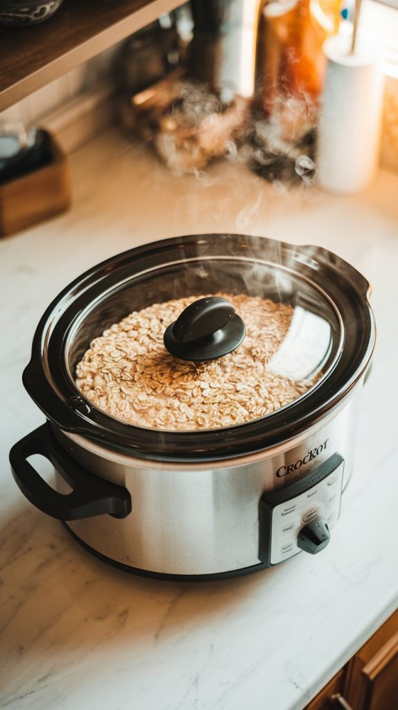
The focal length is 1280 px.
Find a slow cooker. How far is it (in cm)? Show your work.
Pixel: (203, 467)
Opposite edges: (78, 541), (350, 265)
Apparent size = √((350 - 78)² + (541 - 265)²) = 388 px
Actual size ≈ 37.9 cm
Depth = focal length · actual size / apparent size = 1280 · 37.9 / 388 = 125.0 cm
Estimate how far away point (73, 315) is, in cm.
132.0
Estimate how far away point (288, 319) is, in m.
1.344
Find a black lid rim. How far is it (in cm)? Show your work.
Pixel: (195, 442)
Opposite edges: (26, 387), (374, 336)
Apparent size = √((374 - 26)² + (387 - 336)²) = 352 px
Actual size ≈ 33.3 cm
Depth = focal length · actual size / apparent size = 1280 · 33.3 / 352 = 121.1 cm
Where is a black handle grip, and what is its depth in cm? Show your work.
Pixel: (72, 473)
Opposite edges: (11, 448), (125, 516)
Apparent size = √((125 - 11)² + (516 - 448)²) = 133 px
Actual size ≈ 12.6 cm
Depth = focal length · actual size / apparent size = 1280 · 12.6 / 133 = 121.3 cm
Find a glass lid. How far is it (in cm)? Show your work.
Pixel: (202, 348)
Opposite edges: (23, 376), (372, 319)
Apparent size = √((372 - 23)² + (376 - 319)²) = 354 px
Actual size ≈ 35.5 cm
Depth = focal length · actual size / apparent size = 1280 · 35.5 / 354 = 128.4 cm
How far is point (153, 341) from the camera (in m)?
1.321
